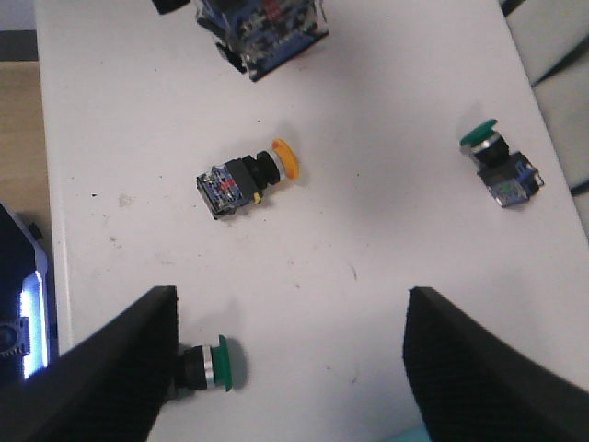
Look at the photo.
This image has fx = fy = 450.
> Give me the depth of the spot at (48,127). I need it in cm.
35.4 centimeters
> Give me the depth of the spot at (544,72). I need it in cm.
45.3 centimeters
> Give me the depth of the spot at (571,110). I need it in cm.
43.7 centimeters
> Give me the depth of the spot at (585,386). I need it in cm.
40.6 centimeters
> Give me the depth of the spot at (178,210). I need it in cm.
36.0 centimeters
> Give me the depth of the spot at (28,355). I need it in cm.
81.0 centimeters
